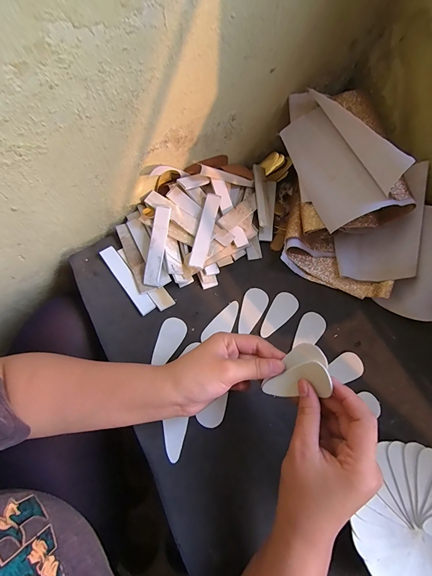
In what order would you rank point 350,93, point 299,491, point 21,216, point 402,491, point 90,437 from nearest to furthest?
1. point 299,491
2. point 402,491
3. point 21,216
4. point 350,93
5. point 90,437

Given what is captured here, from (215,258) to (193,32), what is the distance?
0.754 ft

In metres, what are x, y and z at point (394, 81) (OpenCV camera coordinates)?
(0.220, -0.256, 0.358)

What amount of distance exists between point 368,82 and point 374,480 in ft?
1.51

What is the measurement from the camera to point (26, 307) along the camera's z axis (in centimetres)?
47.9

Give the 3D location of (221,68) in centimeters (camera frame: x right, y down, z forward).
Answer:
(0.6, -22.6, 29.9)

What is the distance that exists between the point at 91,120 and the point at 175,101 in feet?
0.29

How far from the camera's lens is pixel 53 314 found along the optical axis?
39.2 centimetres

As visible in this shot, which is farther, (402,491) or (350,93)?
(350,93)

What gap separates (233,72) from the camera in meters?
0.31

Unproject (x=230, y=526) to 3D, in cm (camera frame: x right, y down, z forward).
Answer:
(1.5, 24.3, 29.6)

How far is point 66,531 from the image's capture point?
25.1 centimetres

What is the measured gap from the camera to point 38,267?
0.41 metres

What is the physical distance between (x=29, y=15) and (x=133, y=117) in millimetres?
109

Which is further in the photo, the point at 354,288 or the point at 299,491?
the point at 354,288

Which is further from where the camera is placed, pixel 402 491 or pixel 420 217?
pixel 420 217

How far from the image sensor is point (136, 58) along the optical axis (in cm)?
25.1

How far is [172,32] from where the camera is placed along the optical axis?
0.816 ft

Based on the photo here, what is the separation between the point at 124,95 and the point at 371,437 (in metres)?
0.36

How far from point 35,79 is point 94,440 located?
430mm

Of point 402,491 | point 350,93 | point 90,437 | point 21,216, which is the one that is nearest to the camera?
point 402,491

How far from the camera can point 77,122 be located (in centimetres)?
27.1

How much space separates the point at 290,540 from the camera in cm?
22.0
